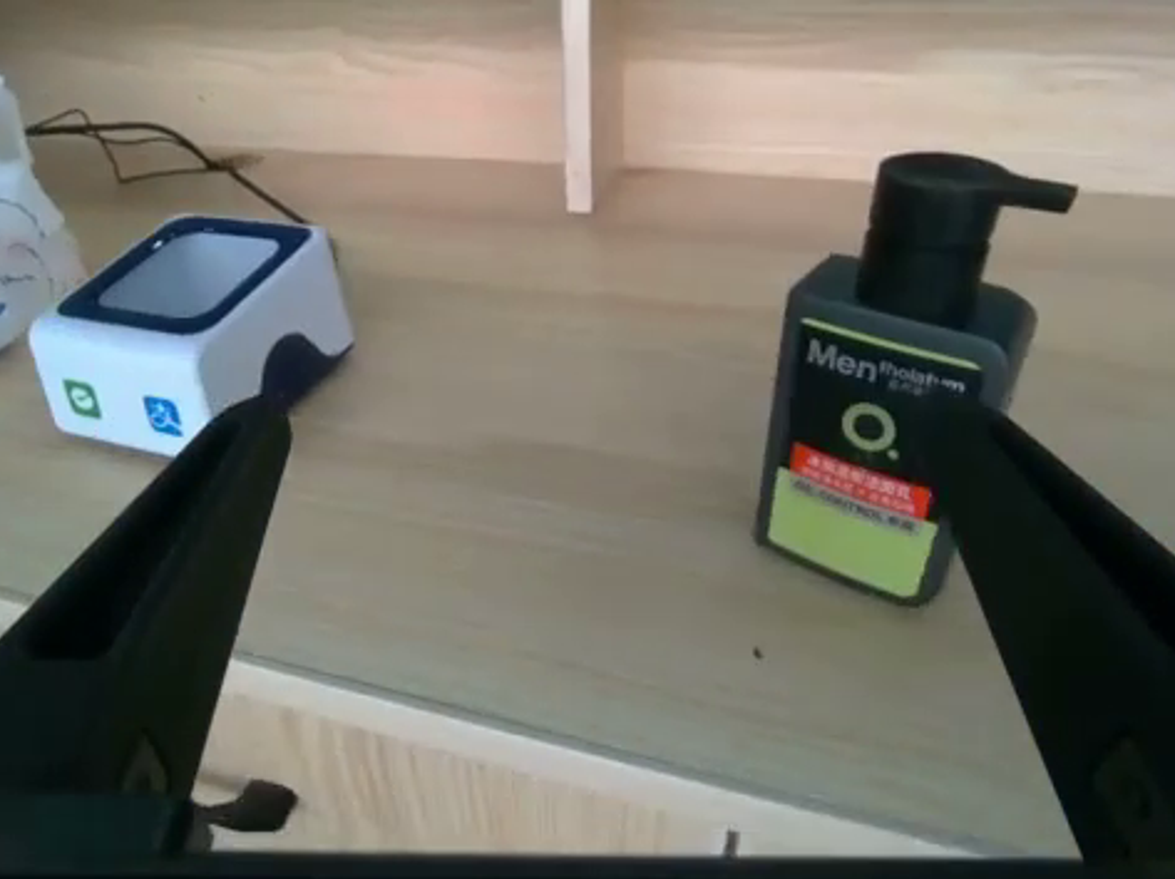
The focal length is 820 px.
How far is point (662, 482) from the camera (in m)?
0.336
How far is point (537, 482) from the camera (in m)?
0.341
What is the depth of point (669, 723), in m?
0.247
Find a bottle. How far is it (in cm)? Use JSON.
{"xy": [907, 333], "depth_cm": 22.5}
